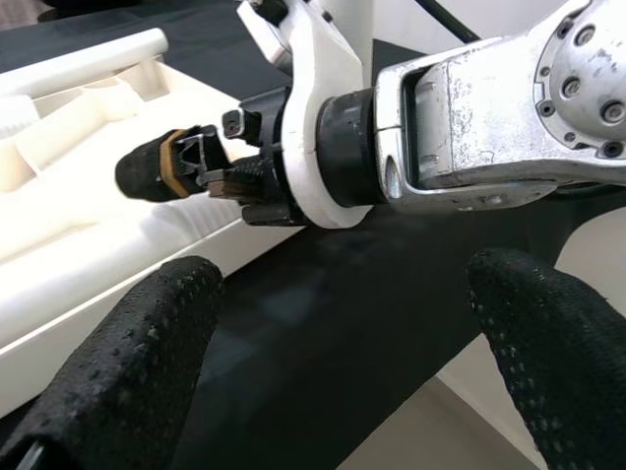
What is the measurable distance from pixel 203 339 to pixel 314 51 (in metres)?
0.112

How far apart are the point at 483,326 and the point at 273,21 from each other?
137 mm

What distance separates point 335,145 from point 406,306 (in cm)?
12.8

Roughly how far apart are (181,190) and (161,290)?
0.326 ft

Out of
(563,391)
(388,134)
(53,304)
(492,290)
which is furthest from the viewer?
(53,304)

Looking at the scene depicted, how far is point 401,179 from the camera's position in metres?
0.130

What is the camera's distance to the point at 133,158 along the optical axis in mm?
176

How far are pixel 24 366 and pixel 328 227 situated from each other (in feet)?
0.460

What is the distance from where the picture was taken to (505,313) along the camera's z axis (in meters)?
0.084

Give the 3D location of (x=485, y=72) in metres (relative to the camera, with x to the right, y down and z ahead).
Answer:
(0.052, -0.049, 0.119)

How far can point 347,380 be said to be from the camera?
21.1 centimetres

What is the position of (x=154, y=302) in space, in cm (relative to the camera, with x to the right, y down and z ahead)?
(-2.8, 1.2, 7.1)

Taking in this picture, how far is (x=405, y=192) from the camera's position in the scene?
130 millimetres

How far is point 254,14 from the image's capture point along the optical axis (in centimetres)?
15.9

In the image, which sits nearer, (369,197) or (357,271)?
(369,197)

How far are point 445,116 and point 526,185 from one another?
3.3 cm

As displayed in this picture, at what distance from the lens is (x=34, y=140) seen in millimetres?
321

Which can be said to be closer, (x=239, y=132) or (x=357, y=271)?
(x=239, y=132)

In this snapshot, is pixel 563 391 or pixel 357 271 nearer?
pixel 563 391

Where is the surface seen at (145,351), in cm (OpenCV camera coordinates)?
(-2.6, 1.8, 6.3)

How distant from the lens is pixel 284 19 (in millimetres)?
158

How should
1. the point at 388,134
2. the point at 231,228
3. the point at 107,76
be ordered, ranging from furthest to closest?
the point at 107,76, the point at 231,228, the point at 388,134

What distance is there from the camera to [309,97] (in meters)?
0.143
